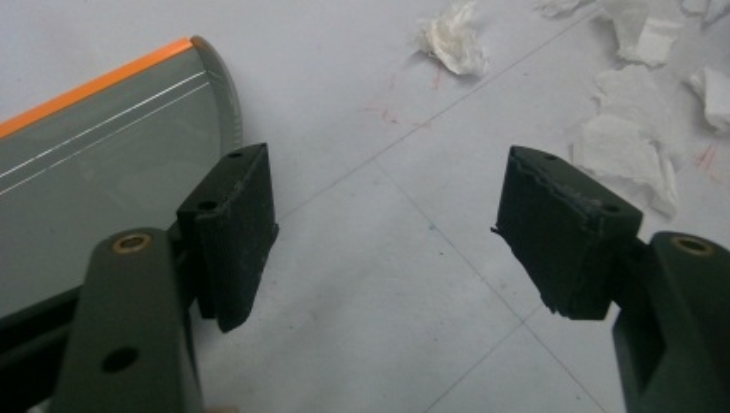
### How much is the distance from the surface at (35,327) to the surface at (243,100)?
Approximately 148 millimetres

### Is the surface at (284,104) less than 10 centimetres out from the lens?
No

